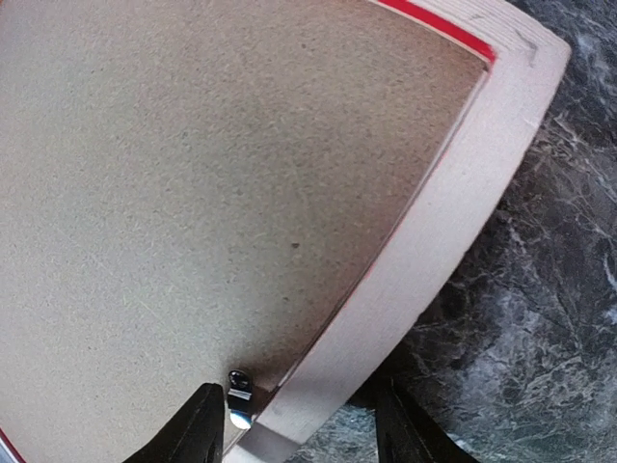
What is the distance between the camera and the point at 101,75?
3.9in
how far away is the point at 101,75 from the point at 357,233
4.3in
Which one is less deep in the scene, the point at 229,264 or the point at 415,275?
the point at 415,275
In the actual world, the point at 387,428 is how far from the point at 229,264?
2.7in
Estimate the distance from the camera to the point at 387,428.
3.3in
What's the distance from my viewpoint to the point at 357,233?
3.5in
